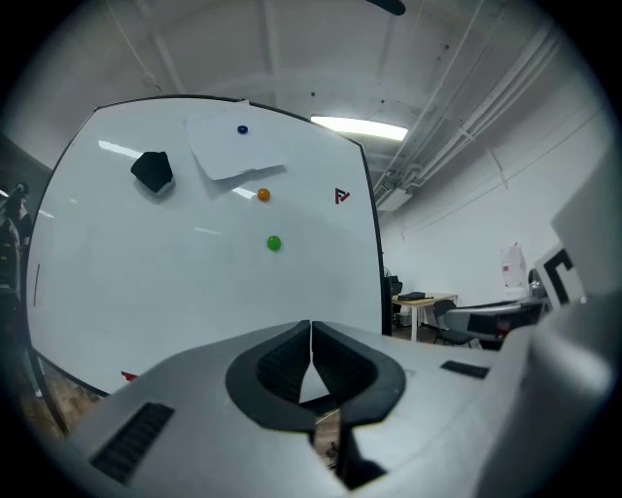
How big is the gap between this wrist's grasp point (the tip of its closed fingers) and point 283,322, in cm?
22.3

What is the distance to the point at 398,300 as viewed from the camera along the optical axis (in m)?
2.226

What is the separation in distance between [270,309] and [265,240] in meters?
0.149

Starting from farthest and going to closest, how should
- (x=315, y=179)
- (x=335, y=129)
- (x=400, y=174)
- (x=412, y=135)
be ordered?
(x=400, y=174) → (x=412, y=135) → (x=335, y=129) → (x=315, y=179)

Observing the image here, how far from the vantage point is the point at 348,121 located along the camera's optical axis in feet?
4.498

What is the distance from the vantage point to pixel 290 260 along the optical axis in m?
0.329

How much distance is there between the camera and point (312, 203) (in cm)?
38.7

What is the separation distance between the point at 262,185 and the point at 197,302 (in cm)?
29.7

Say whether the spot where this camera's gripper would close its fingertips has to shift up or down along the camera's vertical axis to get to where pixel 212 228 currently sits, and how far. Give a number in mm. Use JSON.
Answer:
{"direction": "up", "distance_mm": 96}

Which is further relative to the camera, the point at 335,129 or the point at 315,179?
the point at 335,129

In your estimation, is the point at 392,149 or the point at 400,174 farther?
the point at 400,174

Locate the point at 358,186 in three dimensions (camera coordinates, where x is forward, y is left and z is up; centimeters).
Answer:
(48.8, -17.0, 22.2)

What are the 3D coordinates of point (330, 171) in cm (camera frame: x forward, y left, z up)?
(44.6, -6.6, 25.2)

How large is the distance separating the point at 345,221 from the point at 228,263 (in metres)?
0.327

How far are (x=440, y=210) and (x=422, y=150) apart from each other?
1270 millimetres

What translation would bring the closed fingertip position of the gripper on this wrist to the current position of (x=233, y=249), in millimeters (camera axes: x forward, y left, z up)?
(172, 166, 51)

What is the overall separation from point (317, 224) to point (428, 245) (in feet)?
11.474

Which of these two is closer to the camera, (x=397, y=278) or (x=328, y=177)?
(x=328, y=177)

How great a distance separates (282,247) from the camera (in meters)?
0.327

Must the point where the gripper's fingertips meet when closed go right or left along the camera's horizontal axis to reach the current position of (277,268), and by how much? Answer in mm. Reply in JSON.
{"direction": "left", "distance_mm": 80}

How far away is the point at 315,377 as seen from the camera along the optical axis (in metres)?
0.289

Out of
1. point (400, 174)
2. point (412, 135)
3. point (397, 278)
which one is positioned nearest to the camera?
point (412, 135)

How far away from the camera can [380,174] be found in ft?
10.197

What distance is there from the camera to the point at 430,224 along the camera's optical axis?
105.68 inches

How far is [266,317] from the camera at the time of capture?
11.11 inches

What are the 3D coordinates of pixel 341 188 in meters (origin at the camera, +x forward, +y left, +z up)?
(0.448, -0.100, 0.195)

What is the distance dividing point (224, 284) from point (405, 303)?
8.219ft
